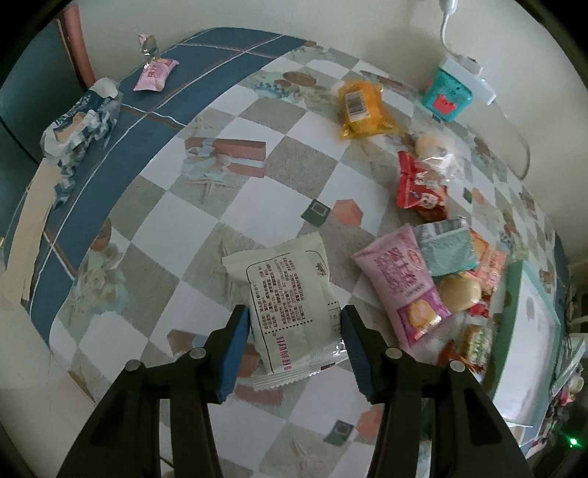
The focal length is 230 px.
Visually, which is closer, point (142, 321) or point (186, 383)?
point (186, 383)

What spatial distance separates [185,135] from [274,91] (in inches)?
5.49

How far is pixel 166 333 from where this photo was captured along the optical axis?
0.520ft

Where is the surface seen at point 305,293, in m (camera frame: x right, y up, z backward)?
(0.007, -0.023, -0.124)

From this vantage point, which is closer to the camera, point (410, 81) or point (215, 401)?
point (215, 401)

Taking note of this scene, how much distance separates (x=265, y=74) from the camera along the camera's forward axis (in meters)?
0.27

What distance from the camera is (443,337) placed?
19.0 centimetres

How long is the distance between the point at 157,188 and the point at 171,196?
0.072 ft

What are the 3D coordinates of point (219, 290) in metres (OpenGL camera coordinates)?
(-0.060, -0.031, -0.176)

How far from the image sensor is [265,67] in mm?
276

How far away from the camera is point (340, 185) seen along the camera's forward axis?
22.2 cm

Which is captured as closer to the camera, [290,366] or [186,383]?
[186,383]

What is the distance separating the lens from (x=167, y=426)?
129mm

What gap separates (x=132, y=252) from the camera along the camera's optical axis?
17.2cm

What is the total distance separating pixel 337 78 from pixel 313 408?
0.45 m

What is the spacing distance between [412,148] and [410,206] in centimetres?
13.2

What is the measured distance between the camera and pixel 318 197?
0.21 meters

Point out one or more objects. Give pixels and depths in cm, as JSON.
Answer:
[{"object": "cream packet", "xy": [290, 300], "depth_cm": 12.2}]
